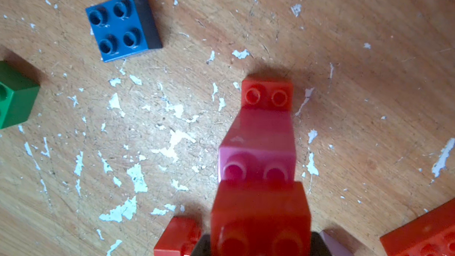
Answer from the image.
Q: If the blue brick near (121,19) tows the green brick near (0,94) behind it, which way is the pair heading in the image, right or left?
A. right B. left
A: A. right
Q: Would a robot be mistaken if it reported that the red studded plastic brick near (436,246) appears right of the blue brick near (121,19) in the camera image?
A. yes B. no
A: B. no
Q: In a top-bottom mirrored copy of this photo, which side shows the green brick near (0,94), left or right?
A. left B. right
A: A. left
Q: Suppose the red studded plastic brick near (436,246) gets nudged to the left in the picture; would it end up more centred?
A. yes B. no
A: A. yes
